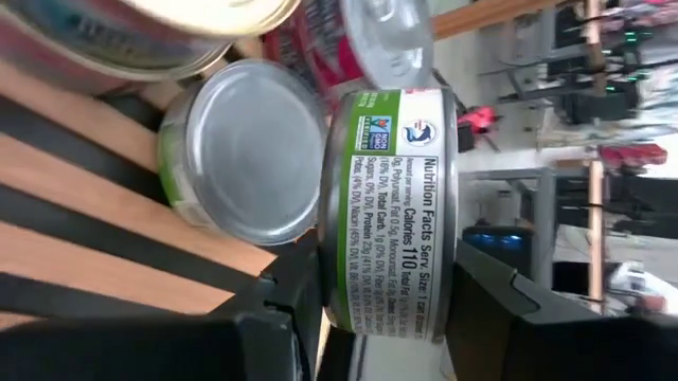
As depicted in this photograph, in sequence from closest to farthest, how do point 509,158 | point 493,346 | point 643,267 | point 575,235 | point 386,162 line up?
point 493,346
point 386,162
point 643,267
point 575,235
point 509,158

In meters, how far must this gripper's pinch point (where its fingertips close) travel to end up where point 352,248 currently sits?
0.03

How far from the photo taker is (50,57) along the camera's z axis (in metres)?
0.10

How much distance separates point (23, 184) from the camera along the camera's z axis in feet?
0.39

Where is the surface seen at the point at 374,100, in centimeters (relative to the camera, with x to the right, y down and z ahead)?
(1.1, -2.5, 9.7)

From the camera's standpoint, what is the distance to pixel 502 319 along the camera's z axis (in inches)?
2.38

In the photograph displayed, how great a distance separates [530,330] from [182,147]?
13.0 cm

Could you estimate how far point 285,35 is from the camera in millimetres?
182

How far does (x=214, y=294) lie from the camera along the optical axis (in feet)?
0.57

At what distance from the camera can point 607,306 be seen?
2.20 meters

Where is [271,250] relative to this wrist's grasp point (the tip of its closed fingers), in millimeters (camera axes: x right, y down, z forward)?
(-49, 17, 94)

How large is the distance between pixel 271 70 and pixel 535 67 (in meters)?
3.25

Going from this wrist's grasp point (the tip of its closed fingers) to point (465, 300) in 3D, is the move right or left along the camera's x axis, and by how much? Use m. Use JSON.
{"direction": "right", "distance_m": 0.017}

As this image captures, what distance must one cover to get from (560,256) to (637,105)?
5.427 feet

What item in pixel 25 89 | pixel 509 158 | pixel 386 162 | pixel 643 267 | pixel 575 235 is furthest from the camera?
pixel 509 158

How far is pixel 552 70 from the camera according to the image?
2.80 m

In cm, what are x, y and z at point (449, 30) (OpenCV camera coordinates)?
(8.6, -12.2, 26.2)

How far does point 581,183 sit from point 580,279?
68.0 cm

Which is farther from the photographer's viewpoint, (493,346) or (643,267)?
(643,267)

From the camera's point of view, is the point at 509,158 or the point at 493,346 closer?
the point at 493,346

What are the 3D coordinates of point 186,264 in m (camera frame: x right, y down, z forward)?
(-0.072, 0.036, 0.164)

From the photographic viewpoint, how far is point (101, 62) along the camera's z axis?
9.8 centimetres

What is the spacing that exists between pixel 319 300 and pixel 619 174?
322.3 cm

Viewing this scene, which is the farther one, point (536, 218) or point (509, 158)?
point (509, 158)

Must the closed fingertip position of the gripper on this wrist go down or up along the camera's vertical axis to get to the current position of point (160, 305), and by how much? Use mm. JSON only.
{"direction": "down", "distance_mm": 34}

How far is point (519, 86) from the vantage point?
10.297 feet
